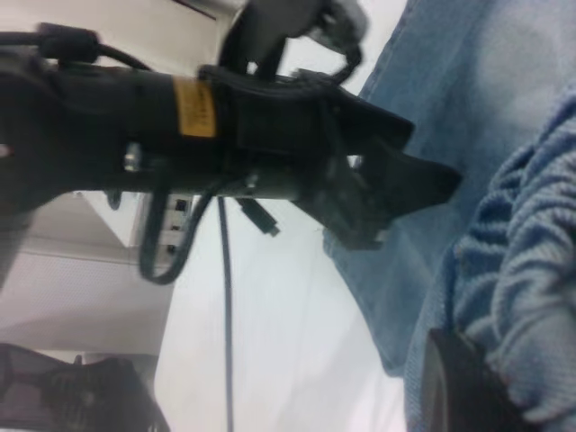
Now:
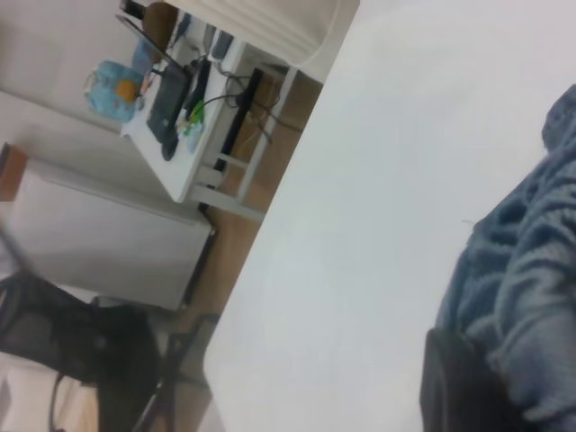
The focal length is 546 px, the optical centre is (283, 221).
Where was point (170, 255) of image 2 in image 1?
[149, 300]
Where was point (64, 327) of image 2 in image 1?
[52, 390]
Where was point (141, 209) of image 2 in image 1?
[112, 260]
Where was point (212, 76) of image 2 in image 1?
hidden
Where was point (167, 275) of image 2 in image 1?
[150, 321]
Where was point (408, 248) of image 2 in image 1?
[284, 245]
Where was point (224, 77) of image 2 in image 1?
hidden
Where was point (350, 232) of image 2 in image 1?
[246, 241]
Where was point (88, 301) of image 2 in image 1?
[72, 360]
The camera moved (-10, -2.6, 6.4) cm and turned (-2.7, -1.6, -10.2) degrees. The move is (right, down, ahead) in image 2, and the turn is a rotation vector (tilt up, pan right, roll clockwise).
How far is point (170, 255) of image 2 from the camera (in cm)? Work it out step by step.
Same point in image 1: (149, 300)
Lens distortion: small
With the camera's turn undone = (149, 300) rotated by (2.7, 1.6, 10.2) degrees = (156, 250)
Disparity in x = 156 − 170 = -14 px
Pixels from centre = 156 − 283 = -127 px
Depth = (focal length × move right − pixels from centre × move ahead) / disparity = (546 × (-10) − (-127) × 6.4) / (-14) = (-5460 − (-812.8)) / (-14) = -4647.2 / (-14) = 331.9 cm
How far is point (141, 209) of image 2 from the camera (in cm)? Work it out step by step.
Same point in image 1: (112, 260)
Lens distortion: small
With the camera's turn undone = (112, 260) rotated by (2.7, 1.6, 10.2) degrees = (127, 205)
Disparity in x = 127 − 141 = -14 px
Pixels from centre = 127 − 283 = -156 px
Depth = (focal length × move right − pixels from centre × move ahead) / disparity = (546 × (-10) − (-156) × 6.4) / (-14) = (-5460 − (-998.4)) / (-14) = -4461.6 / (-14) = 318.7 cm
